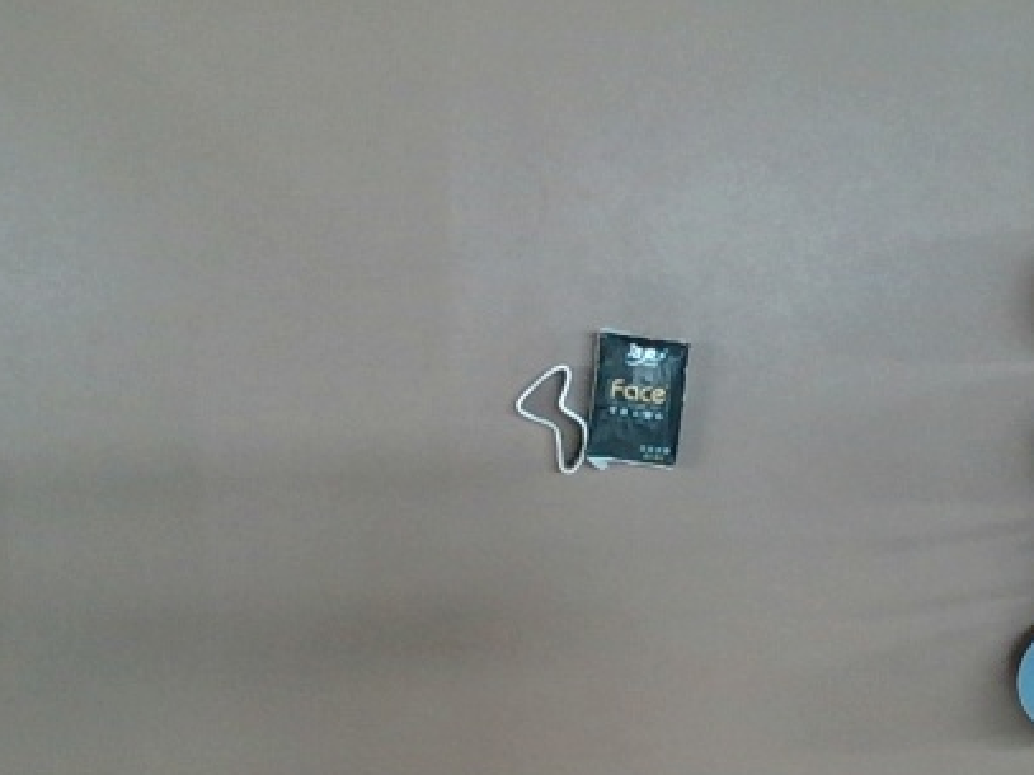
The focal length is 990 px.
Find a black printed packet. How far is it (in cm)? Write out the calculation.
Pixel: (638, 397)
Edges: (631, 464), (643, 338)
Apparent span = sqrt((643 - 631)**2 + (464 - 338)**2) = 127 px
True span ~ 7.3 cm
Distance from the camera = focal length * true span / apparent span = 990 * 7.3 / 127 = 56.9 cm
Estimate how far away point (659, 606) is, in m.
0.615
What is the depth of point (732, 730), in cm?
63.0
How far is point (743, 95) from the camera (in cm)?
56.1
